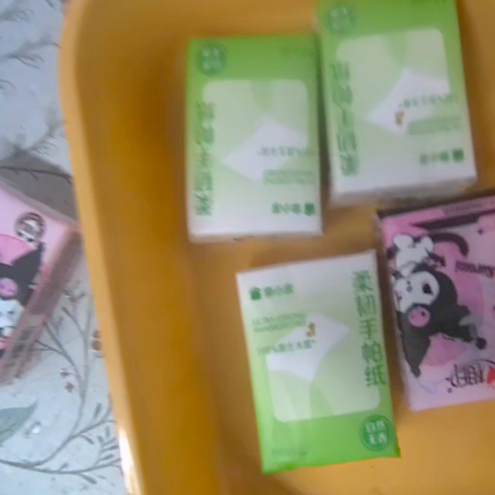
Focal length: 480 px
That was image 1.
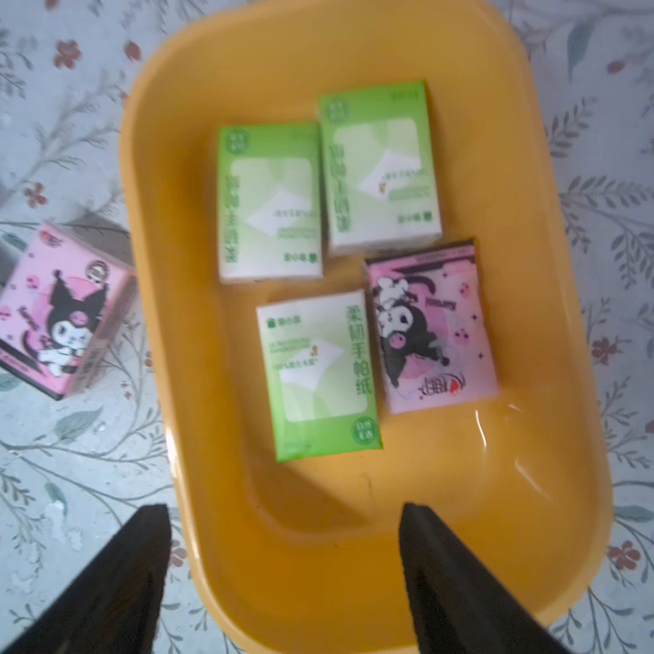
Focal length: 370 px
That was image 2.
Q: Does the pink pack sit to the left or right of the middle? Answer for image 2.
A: right
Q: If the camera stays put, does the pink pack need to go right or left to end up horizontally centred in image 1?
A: left
